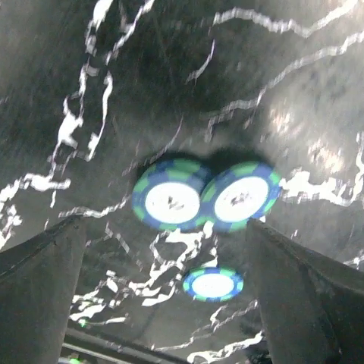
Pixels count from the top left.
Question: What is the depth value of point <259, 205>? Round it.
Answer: 16 cm

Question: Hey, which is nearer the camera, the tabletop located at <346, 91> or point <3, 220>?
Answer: the tabletop located at <346, 91>

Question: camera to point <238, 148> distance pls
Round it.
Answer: 15 cm

